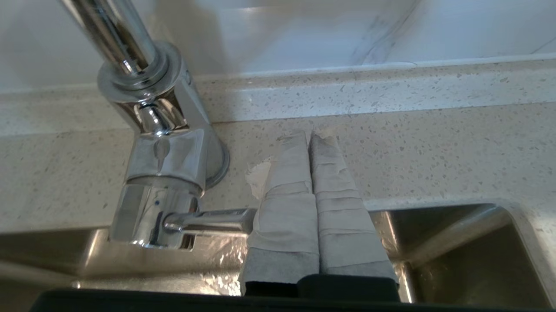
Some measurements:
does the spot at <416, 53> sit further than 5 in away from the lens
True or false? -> True
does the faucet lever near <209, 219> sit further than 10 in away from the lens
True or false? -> False
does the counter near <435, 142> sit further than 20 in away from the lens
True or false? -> False
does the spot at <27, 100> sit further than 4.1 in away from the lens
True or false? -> True
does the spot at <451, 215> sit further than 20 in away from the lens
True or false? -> False
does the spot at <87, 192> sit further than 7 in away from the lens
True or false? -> True
